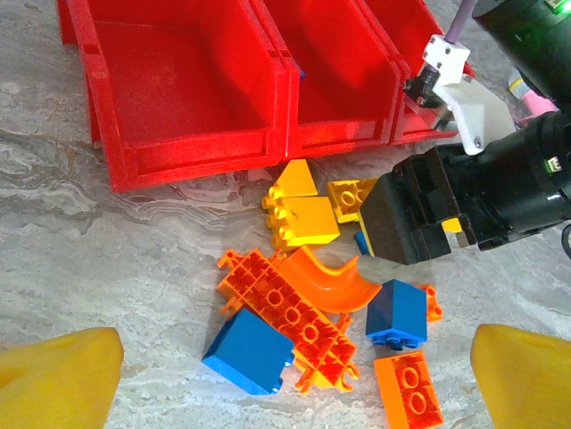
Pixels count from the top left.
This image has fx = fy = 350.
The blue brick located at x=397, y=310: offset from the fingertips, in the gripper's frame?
Move the gripper 74 mm right, 98 mm down and 128 mm forward.
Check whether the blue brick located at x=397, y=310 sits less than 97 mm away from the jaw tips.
no
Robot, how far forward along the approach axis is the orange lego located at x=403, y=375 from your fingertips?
101 mm from the fingertips.
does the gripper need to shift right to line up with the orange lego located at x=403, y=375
yes
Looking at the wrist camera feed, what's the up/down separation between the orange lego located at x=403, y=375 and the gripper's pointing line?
Nudge it 132 mm down.
